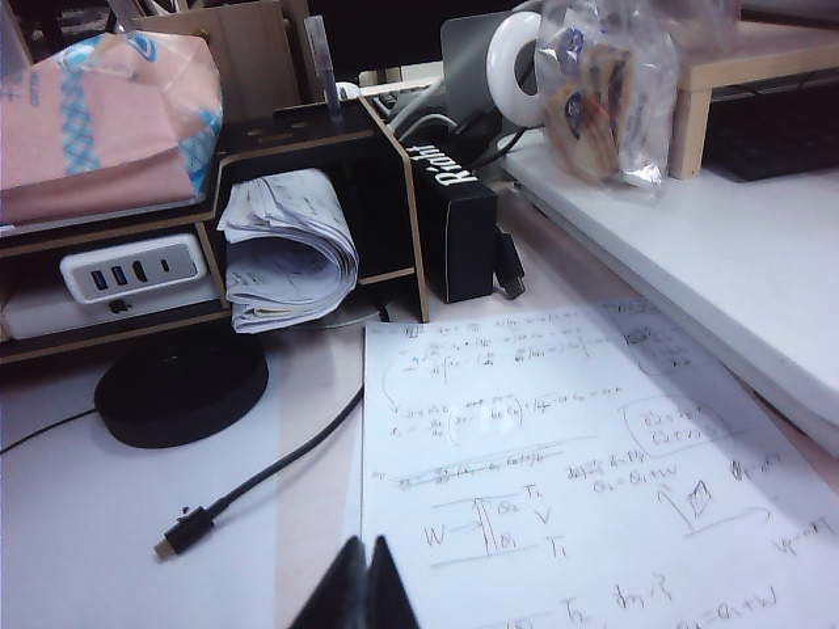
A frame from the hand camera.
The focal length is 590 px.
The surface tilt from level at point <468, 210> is 89°.
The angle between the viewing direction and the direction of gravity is 59°.
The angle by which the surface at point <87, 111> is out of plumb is 49°.
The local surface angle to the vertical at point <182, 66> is 34°.
